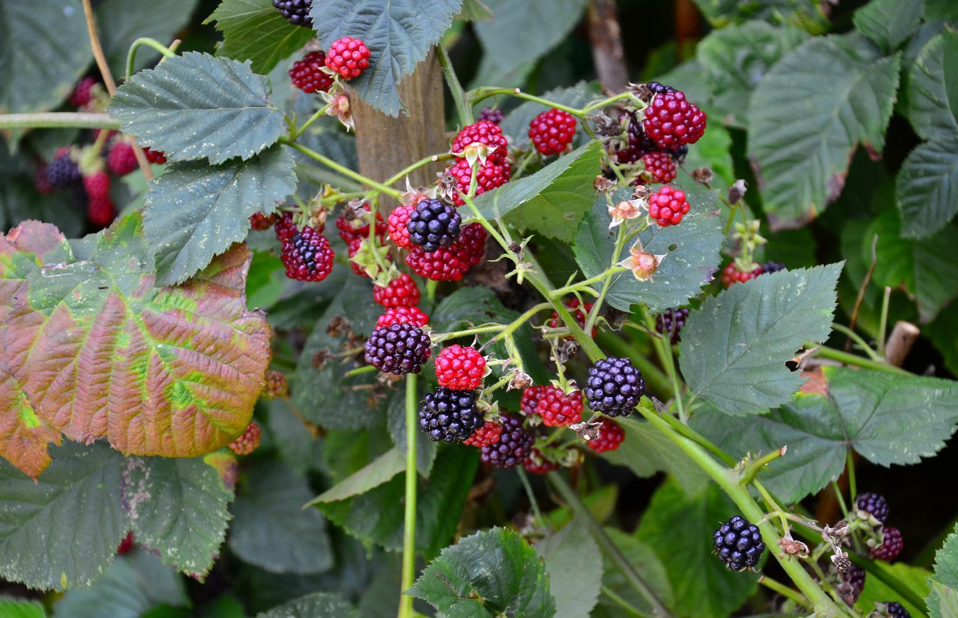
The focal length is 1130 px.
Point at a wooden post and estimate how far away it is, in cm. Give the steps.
Location: (405, 128)
Edges: (380, 207), (438, 59)
Apparent span = √((438 - 380)² + (207 - 59)²) = 159 px
Real span ≈ 6.1 cm
Distance from the camera = focal length · real span / apparent span = 1130 · 6.1 / 159 = 43.4 cm
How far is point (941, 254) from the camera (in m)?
0.56
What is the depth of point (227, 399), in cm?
41.0
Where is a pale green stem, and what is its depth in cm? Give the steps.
Location: (409, 502)
Edges: (405, 617), (413, 373)
Apparent span = √((413 - 405)² + (617 - 373)²) = 244 px
Real span ≈ 9.3 cm
Distance from the camera = focal length · real span / apparent span = 1130 · 9.3 / 244 = 43.1 cm
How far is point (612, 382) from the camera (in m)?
0.37
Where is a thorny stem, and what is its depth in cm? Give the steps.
Location: (607, 543)
Edges: (550, 472), (665, 616)
Apparent span = √((665 - 550)² + (616 - 472)²) = 184 px
Real span ≈ 8.2 cm
Distance from the camera = focal length · real span / apparent span = 1130 · 8.2 / 184 = 50.4 cm
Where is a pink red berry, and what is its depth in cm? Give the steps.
Location: (450, 256)
Edges: (414, 272), (485, 241)
Apparent span = √((485 - 414)² + (272 - 241)²) = 77 px
Real span ≈ 2.7 cm
Distance from the camera = focal length · real span / apparent span = 1130 · 2.7 / 77 = 39.6 cm
